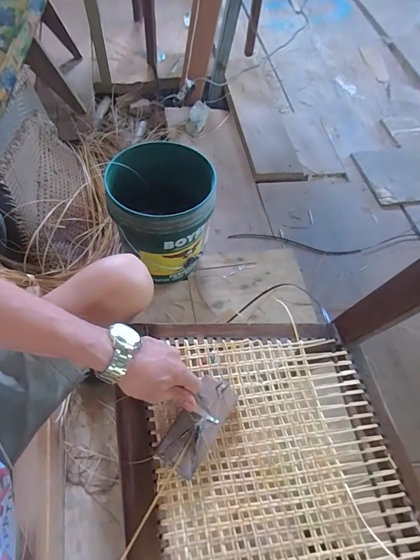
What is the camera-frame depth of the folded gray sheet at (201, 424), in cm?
44.0
